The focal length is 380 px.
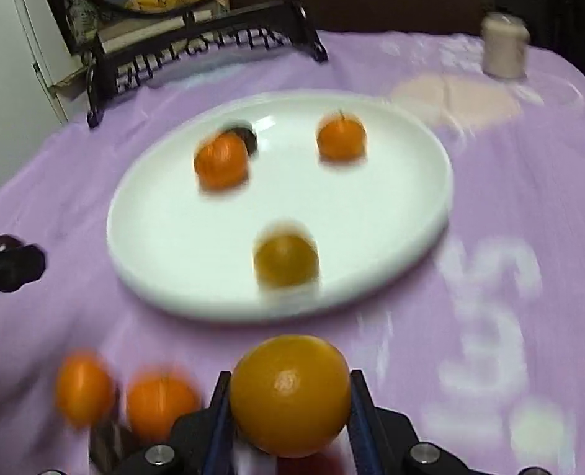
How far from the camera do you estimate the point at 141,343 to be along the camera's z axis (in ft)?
0.721

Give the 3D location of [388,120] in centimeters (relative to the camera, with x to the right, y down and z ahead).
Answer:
(8.3, -10.3, 31.5)

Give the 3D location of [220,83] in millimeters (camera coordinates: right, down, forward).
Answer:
(-108, -237, 542)

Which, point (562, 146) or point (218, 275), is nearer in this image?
point (218, 275)

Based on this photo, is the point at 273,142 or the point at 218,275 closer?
the point at 218,275

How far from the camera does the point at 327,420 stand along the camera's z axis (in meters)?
0.093

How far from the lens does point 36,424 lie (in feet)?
0.594

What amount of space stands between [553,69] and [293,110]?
0.440m

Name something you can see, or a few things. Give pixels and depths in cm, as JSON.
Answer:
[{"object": "pale jar", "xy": [504, 46], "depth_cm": 40.5}, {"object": "yellow-orange orange", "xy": [291, 394], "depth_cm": 9.4}]

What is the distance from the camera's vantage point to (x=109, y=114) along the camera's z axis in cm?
56.4

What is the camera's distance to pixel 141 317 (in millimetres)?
235

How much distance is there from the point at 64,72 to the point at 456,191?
5.285 feet

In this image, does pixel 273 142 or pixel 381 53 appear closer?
pixel 273 142

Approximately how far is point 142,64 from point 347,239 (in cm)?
51.7

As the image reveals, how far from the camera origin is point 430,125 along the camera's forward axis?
1.156ft

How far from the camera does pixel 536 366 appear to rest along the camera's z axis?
164mm

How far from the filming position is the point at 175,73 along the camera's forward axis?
590 mm

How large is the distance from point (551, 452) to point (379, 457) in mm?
133
